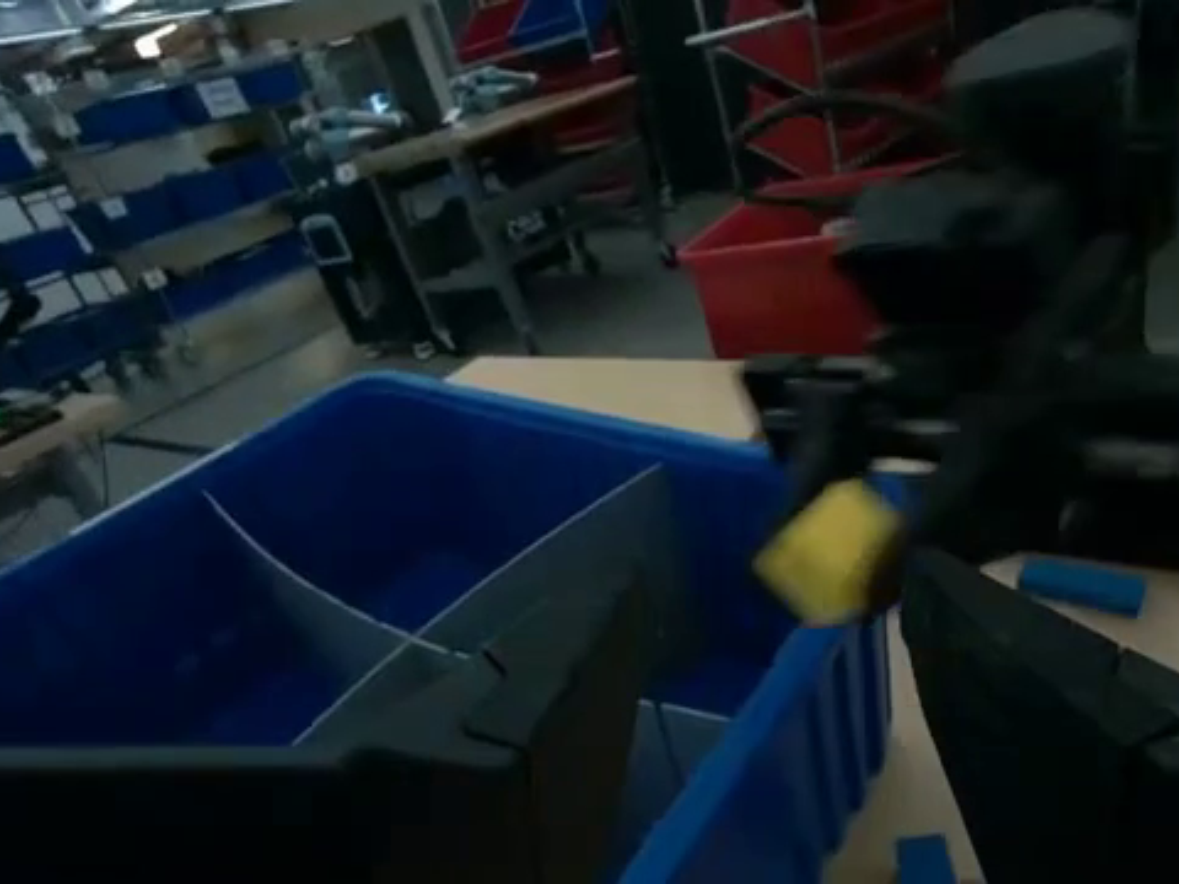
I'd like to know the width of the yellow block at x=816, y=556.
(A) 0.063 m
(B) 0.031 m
B
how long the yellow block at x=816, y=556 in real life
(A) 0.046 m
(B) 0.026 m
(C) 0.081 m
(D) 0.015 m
A
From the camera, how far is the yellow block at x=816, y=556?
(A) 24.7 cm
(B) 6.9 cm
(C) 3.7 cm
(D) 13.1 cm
A
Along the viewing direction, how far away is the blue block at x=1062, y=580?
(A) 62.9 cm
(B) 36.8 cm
A
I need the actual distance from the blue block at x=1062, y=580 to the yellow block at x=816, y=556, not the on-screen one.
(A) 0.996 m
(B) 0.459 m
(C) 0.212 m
B
